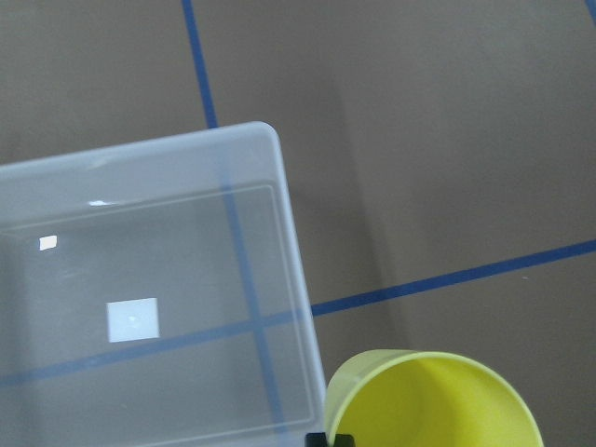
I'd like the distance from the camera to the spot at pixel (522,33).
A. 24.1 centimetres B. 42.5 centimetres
B
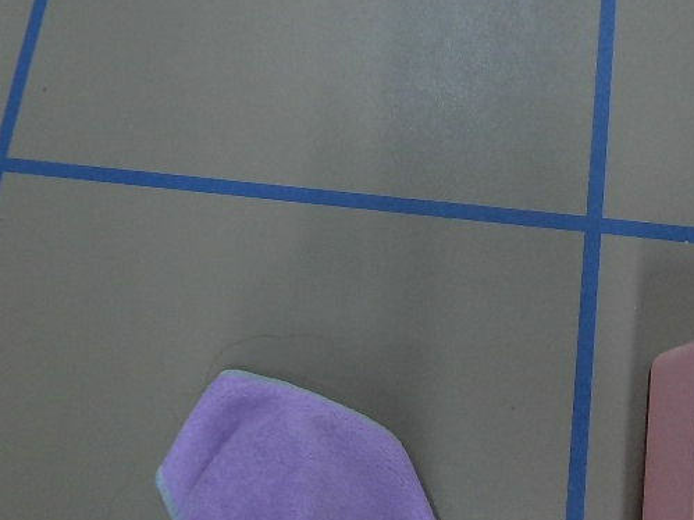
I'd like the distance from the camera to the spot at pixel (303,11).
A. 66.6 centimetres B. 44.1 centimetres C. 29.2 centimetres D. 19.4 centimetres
B
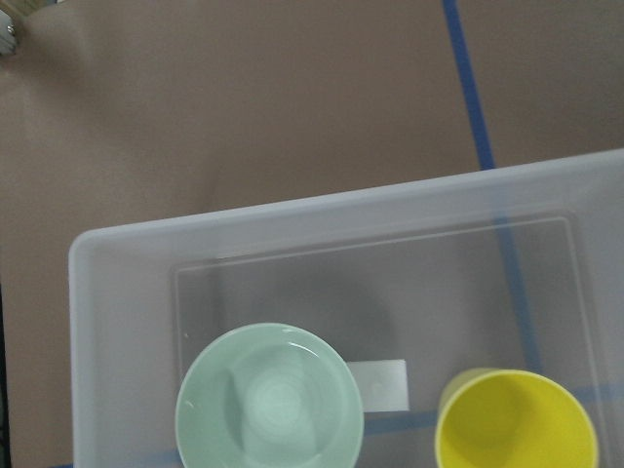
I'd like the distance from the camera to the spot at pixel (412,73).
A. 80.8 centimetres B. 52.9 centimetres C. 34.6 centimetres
C
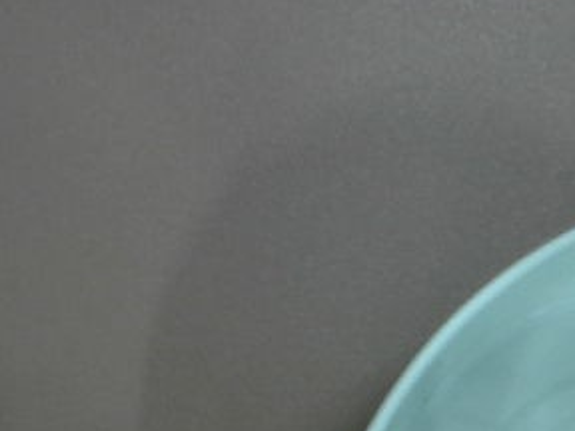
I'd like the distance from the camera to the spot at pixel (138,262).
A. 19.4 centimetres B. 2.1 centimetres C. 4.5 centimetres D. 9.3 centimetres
A
